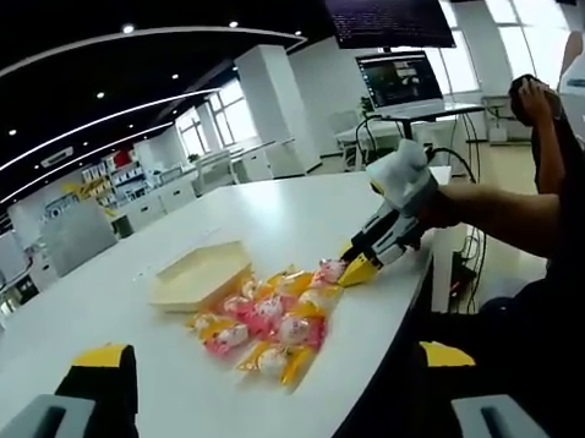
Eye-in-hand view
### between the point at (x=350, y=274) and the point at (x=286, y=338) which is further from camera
The point at (x=350, y=274)

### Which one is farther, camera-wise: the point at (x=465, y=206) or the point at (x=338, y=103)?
The point at (x=338, y=103)

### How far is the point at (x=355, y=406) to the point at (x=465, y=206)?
Roughly 27.9 centimeters

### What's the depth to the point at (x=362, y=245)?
Roughly 36.6 centimeters

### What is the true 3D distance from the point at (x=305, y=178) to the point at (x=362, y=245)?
Roughly 67.5 centimeters

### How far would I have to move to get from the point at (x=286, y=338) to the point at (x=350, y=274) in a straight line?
Roughly 12.1 centimeters

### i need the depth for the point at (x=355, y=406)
Roughly 17.8 centimeters

